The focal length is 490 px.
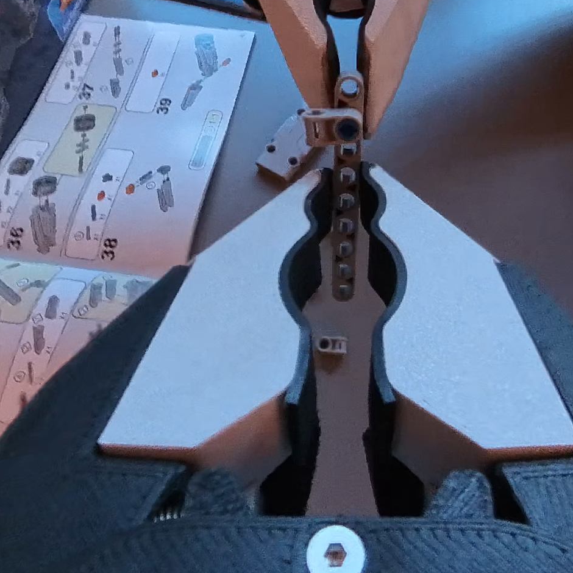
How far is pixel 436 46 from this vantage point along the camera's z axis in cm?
30.7

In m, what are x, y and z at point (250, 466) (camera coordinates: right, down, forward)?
(-0.004, 0.025, 0.077)

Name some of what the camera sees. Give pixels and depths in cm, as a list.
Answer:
- desk (557, 200): 26.7 cm

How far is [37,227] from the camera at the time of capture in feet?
0.95

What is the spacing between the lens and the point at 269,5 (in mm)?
135

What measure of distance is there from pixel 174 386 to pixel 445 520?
0.04 meters

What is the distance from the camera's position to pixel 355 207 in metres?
0.13

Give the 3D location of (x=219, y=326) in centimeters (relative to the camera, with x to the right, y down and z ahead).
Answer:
(-1.0, 0.6, 8.7)

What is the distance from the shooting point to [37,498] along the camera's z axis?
0.07 meters

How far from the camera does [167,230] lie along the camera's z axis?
280 millimetres

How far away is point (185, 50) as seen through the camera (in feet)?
1.07

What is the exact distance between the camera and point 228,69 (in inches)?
12.49
